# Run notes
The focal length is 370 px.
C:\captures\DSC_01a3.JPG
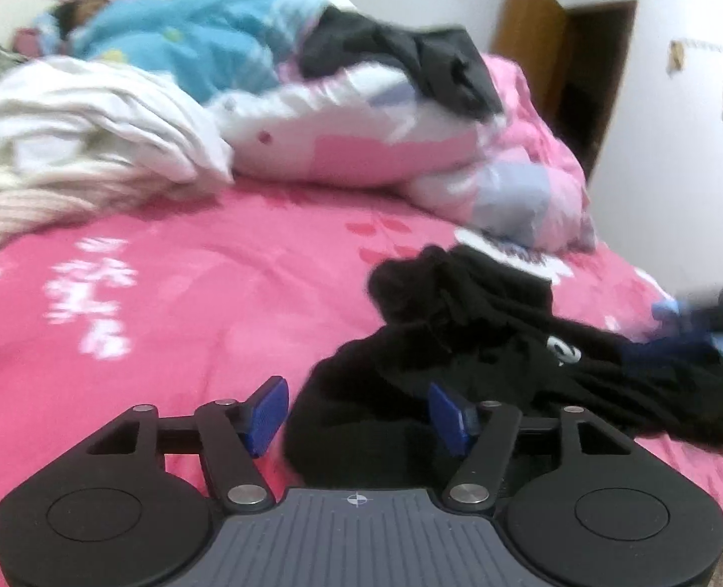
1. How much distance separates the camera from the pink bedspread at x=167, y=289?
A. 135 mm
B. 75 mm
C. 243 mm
C
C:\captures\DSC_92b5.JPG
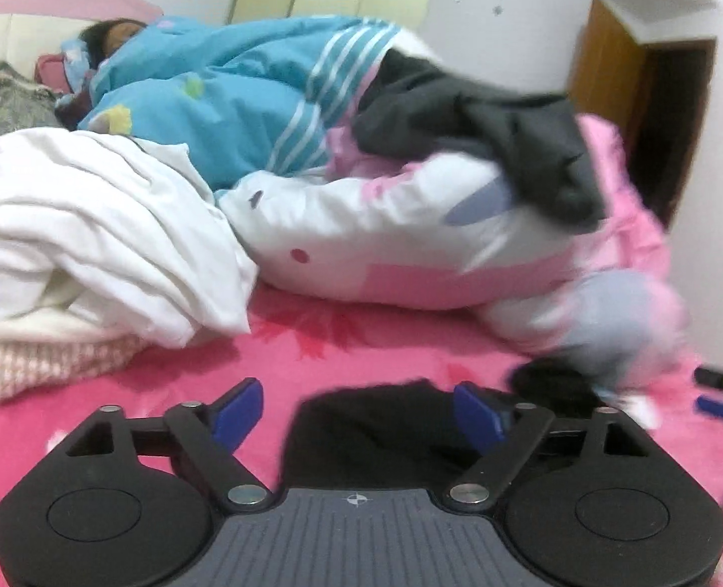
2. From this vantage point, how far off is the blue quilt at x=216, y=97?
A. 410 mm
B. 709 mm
A
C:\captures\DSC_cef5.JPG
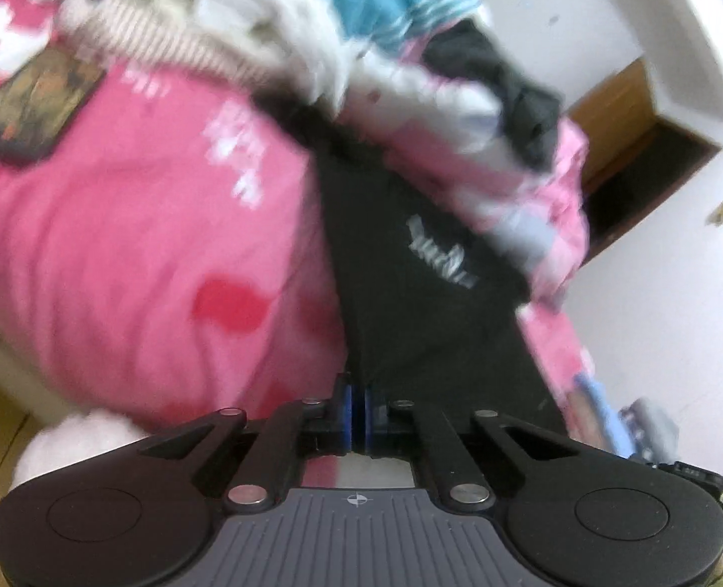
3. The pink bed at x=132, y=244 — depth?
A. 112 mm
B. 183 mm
B
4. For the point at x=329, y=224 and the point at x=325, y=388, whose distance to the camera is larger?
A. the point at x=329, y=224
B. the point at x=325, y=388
A
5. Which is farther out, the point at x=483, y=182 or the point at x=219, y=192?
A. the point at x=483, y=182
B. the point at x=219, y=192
A
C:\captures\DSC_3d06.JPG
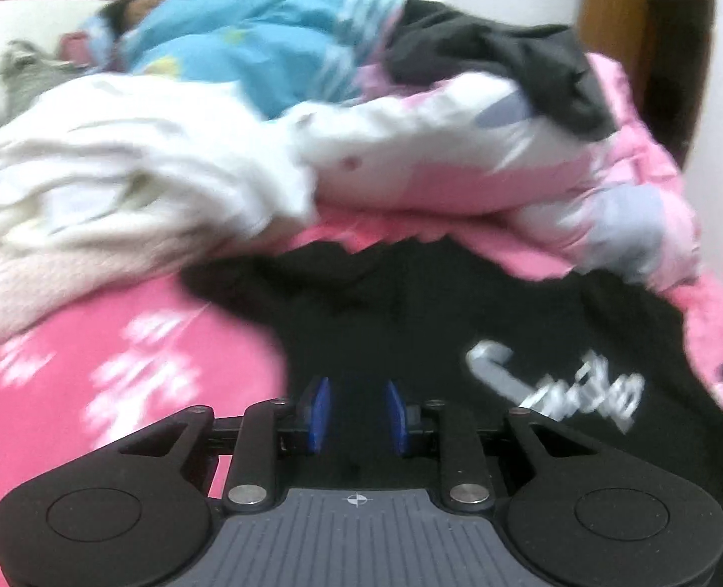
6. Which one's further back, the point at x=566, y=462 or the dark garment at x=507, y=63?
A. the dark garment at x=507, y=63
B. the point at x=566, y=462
A
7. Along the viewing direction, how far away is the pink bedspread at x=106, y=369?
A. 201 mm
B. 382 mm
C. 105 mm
A
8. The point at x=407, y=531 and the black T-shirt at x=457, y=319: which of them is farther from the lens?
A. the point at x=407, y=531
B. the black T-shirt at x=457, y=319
B
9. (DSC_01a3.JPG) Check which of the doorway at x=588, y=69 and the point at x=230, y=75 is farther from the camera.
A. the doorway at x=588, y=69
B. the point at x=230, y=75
A
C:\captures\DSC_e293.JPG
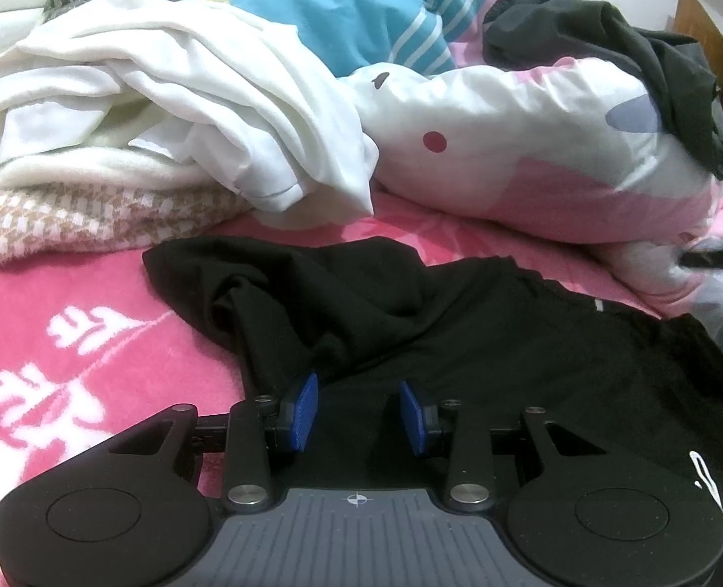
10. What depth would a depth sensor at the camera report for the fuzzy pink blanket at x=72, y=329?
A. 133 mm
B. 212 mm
A
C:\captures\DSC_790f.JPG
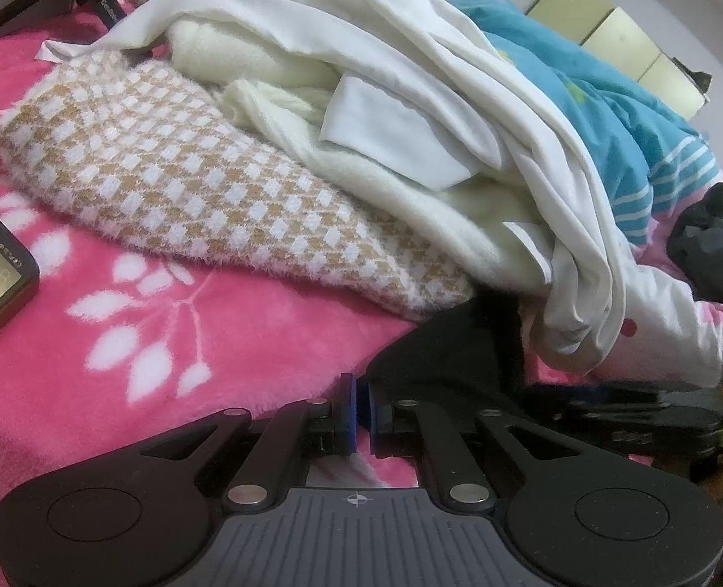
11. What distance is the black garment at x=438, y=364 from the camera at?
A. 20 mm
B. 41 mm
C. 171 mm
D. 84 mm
C
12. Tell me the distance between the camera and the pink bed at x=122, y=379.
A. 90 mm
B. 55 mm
A
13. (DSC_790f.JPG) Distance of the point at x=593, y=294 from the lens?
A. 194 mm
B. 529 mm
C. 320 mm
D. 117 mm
A
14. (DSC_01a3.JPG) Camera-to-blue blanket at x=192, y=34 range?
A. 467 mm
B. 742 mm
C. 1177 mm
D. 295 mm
A
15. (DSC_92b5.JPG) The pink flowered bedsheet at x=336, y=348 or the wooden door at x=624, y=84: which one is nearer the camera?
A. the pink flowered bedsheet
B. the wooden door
A
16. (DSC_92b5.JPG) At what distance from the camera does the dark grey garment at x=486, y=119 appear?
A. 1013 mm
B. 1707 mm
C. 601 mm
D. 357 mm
D
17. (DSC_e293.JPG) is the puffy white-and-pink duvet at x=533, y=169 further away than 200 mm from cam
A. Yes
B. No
A
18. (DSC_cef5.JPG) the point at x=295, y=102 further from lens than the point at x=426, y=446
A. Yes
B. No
A
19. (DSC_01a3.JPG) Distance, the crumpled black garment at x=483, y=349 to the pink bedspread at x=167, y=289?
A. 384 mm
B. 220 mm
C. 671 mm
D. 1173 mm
B
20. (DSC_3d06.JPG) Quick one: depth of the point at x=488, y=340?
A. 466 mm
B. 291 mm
B
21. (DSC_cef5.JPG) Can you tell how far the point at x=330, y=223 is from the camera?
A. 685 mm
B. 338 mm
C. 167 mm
B
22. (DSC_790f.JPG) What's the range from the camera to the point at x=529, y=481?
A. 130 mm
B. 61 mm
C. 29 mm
B
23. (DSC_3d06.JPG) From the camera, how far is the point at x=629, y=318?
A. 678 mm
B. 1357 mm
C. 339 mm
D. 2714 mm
C
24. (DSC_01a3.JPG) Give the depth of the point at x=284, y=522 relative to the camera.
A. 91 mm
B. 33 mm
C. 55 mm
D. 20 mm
C
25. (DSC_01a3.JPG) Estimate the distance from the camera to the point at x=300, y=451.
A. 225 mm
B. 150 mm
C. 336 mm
B
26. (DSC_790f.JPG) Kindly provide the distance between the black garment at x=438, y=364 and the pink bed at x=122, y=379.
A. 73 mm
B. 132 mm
B
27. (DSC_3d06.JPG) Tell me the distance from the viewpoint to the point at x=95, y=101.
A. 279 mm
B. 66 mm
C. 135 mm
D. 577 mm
A
